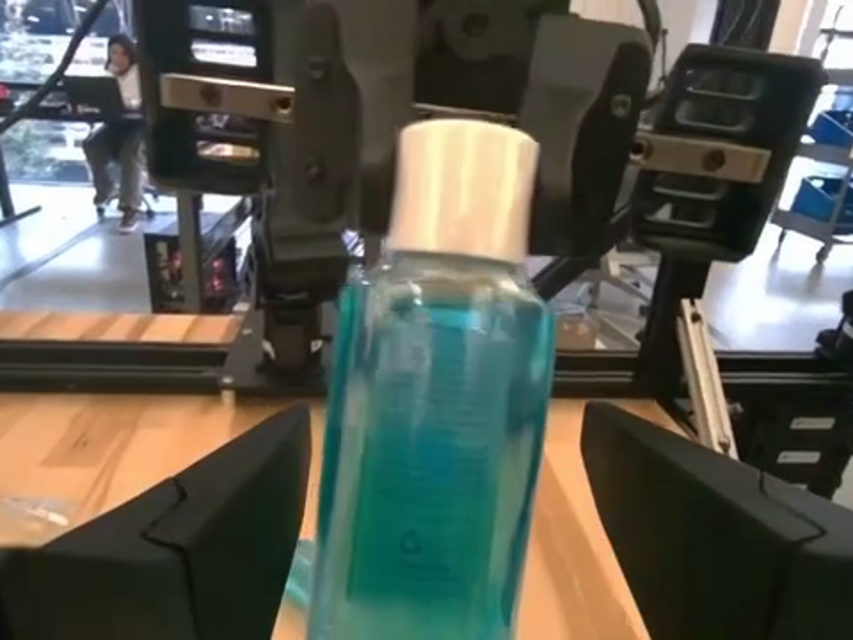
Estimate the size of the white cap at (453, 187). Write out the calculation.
True size ≈ 2.1 cm
Endpoints: (396, 181), (530, 196)
Size in pixels = sqrt((530 - 396)^2 + (196 - 181)^2) = 135 px
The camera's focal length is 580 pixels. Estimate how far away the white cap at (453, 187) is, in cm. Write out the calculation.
Distance from the camera = focal length * true size / size in pixels = 580 * 2.1 / 135 = 9.0 cm
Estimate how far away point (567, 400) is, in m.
0.559
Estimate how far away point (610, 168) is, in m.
0.147
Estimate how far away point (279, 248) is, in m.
0.468
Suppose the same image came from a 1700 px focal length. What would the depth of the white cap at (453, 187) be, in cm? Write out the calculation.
Distance from the camera = focal length * true size / size in pixels = 1700 * 2.1 / 135 = 26.4 cm
